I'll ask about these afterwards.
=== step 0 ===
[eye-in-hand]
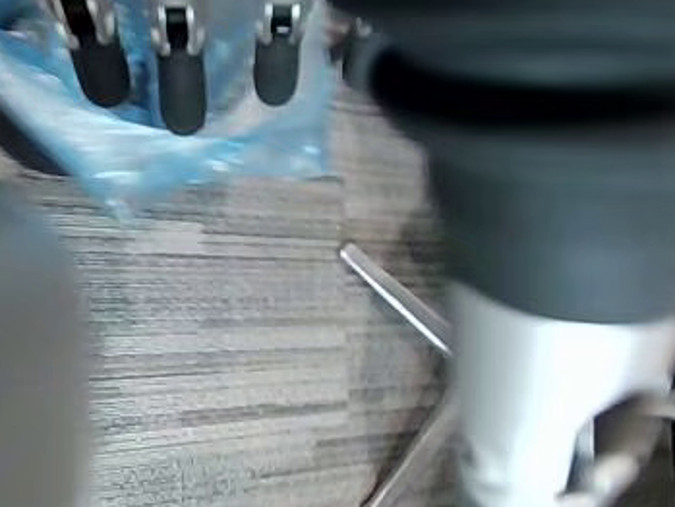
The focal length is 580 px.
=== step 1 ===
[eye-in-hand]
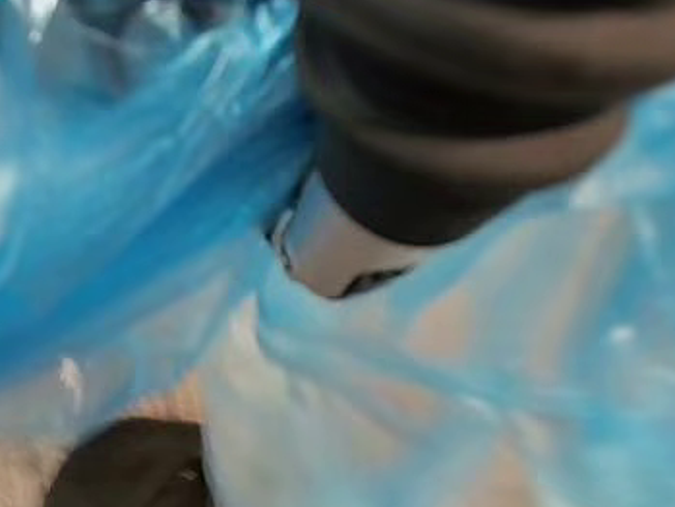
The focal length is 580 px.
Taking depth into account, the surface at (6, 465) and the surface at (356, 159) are 58.2 centimeters apart.
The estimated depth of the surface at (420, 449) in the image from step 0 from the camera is 73.7 centimeters.
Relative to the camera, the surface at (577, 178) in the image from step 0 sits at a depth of 8.9 centimeters.
